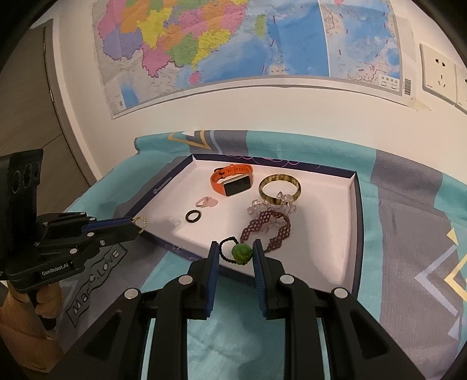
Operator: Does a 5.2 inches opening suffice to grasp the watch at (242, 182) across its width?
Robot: Yes
